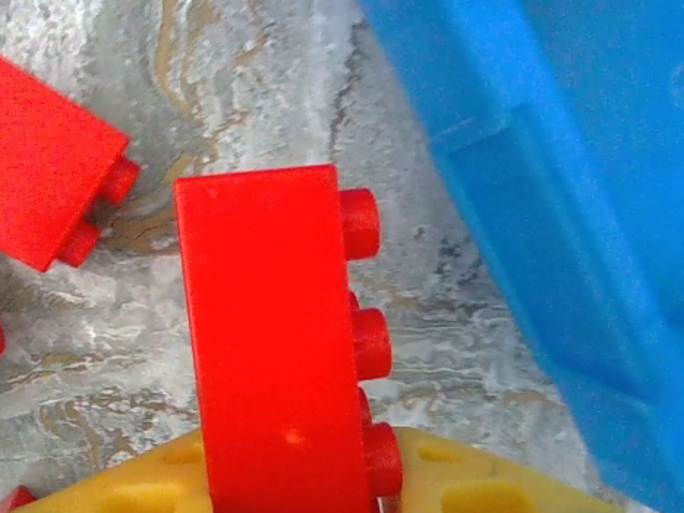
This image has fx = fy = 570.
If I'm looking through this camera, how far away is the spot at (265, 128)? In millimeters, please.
153

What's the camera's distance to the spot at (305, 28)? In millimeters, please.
155

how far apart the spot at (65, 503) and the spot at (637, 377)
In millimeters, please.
121

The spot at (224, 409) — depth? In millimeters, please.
68

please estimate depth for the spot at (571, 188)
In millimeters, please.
120

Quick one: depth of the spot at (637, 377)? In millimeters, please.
134

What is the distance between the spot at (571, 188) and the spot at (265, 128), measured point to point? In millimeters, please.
78

